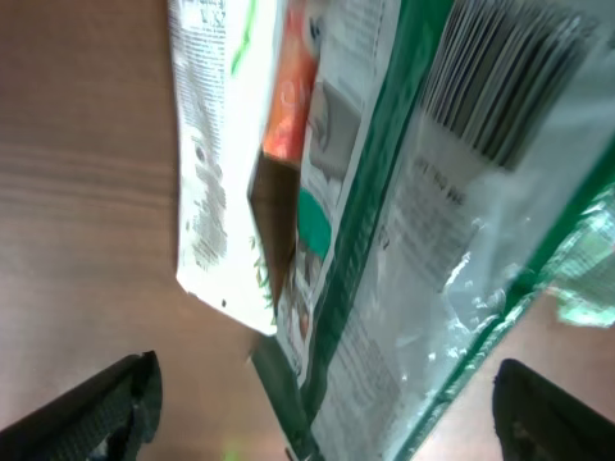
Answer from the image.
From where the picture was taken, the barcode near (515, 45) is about 3.4 inches away.
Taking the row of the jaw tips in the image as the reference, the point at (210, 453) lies below it.
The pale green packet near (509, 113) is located 2.9 inches from the end effector's fingertips.
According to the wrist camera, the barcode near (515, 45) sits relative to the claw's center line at 2.8 inches up.
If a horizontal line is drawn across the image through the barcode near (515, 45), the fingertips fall below it.
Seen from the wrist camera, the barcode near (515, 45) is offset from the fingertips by 1.6 inches right.
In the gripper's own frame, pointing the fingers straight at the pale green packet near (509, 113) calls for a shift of 1.6 inches right and 2.2 inches up.
